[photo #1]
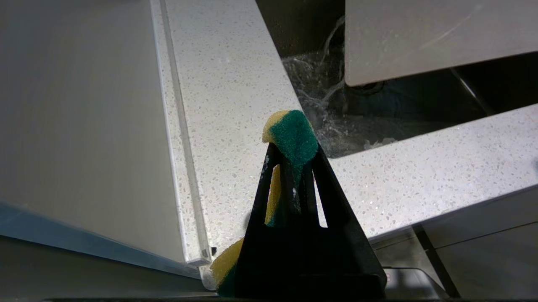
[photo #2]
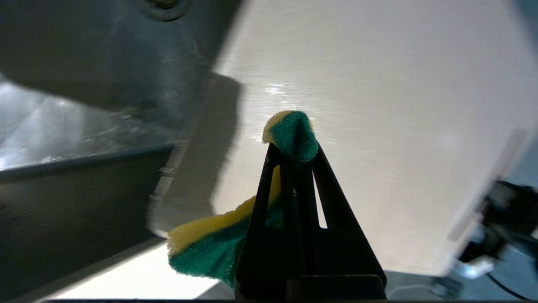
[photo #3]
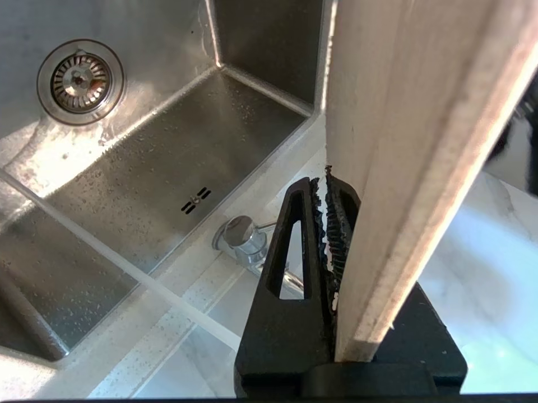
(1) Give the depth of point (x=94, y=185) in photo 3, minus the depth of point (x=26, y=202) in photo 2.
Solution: 229mm
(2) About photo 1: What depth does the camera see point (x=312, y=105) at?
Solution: About 654mm
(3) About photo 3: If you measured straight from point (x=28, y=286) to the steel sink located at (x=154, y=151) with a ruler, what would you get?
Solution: About 243mm
